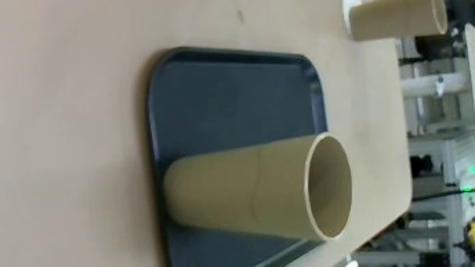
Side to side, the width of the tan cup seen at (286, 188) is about 7 centimetres.
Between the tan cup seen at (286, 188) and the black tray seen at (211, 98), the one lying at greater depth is the black tray.
